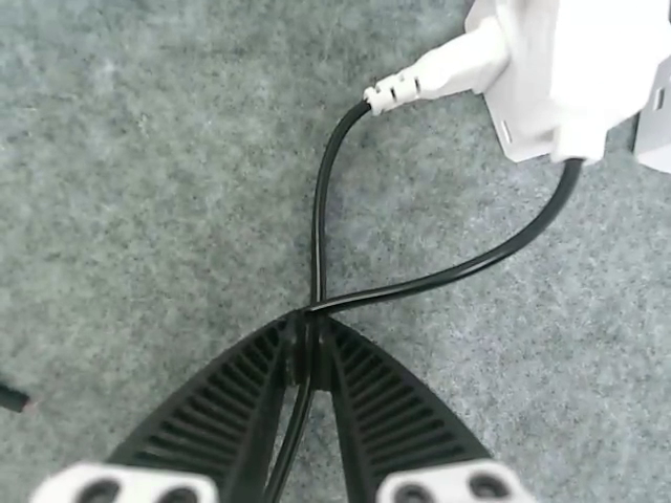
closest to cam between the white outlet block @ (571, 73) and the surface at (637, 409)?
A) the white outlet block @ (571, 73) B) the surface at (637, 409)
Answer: A
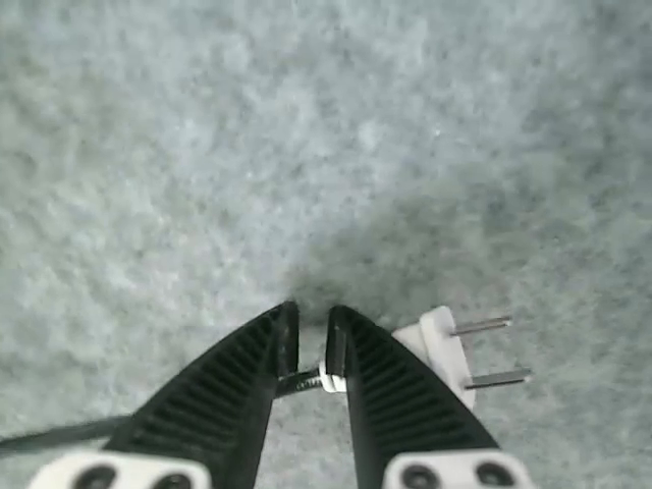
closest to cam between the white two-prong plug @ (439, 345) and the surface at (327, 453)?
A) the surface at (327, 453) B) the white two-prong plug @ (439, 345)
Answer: B
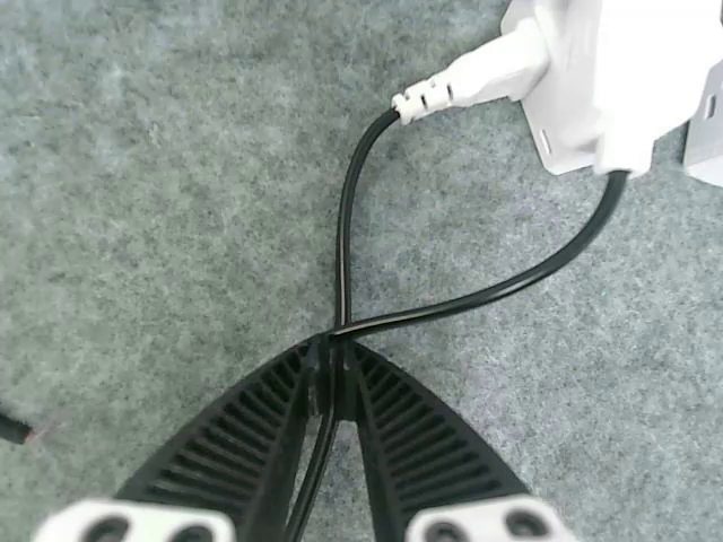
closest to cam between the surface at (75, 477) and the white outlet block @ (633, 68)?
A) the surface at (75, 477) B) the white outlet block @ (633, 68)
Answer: B
